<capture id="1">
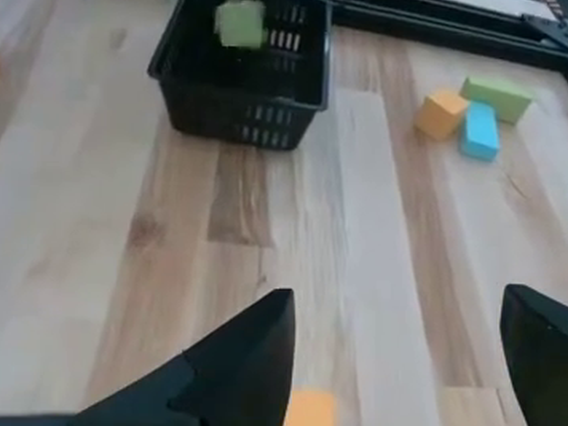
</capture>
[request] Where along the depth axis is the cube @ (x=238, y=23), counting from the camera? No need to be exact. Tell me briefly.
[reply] Around 40 centimeters.
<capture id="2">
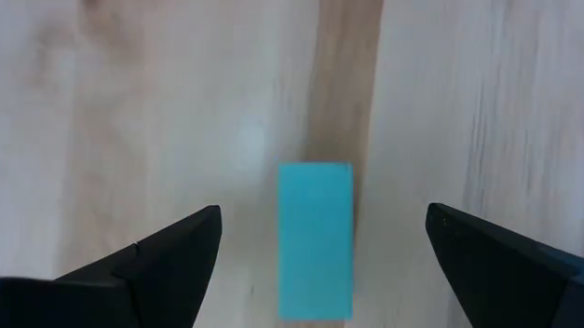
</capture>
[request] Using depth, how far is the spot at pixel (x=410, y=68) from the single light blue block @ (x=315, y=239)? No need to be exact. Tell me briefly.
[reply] Estimated: 9 centimeters.
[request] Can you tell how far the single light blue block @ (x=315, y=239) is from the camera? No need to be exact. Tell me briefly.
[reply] Roughly 12 centimeters from the viewpoint.
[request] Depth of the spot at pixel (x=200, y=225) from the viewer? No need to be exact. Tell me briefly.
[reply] Roughly 9 centimeters from the viewpoint.
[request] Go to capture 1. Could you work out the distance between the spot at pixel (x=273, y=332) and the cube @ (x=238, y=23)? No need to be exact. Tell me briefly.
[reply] Roughly 36 centimeters in a straight line.
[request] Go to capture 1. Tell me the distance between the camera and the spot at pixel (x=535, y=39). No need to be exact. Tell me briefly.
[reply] 57 centimeters.
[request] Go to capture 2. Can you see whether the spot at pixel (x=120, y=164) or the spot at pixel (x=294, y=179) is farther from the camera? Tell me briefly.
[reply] The spot at pixel (x=120, y=164), I'd say.
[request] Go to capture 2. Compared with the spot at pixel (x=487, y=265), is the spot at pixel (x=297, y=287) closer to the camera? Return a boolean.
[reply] False
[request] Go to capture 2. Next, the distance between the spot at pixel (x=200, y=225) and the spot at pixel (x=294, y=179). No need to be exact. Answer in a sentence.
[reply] The distance is about 4 centimeters.
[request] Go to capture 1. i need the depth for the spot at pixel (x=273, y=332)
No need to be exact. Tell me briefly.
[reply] About 9 centimeters from the camera.
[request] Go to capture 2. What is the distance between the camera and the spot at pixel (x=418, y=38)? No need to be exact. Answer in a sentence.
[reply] I'd say 13 centimeters.
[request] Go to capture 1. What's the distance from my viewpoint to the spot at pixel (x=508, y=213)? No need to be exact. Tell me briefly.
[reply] Somewhere near 38 centimeters.
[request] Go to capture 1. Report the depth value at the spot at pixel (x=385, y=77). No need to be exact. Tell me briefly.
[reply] Maybe 47 centimeters.
